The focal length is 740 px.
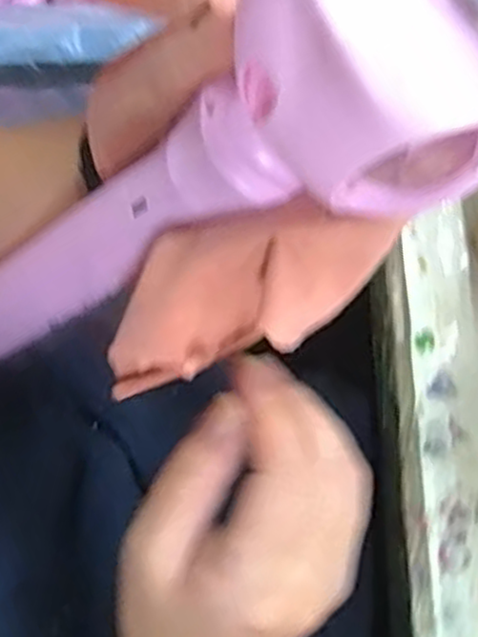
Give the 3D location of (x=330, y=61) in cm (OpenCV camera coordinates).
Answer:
(2.1, -5.9, 16.2)

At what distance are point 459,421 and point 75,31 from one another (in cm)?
29.9

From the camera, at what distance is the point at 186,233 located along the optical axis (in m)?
0.25

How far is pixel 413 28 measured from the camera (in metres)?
0.16

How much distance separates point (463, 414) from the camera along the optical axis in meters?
0.40

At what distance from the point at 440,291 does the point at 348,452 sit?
161mm

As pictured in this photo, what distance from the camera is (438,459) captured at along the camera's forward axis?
1.297 feet

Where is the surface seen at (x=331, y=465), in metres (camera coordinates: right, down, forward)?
(0.031, 0.047, 0.260)

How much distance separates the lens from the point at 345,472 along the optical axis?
10.47 inches

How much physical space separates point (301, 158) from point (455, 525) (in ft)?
0.87

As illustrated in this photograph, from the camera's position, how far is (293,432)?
258 mm

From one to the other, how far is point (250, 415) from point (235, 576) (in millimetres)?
47

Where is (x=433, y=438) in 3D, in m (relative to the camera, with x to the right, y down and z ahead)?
(0.101, 0.059, 0.397)

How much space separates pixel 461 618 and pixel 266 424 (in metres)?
0.20

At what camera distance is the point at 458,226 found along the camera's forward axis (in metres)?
0.40

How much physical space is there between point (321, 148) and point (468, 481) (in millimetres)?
262

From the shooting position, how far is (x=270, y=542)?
0.811ft

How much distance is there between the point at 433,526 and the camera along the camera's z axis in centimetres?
39.2
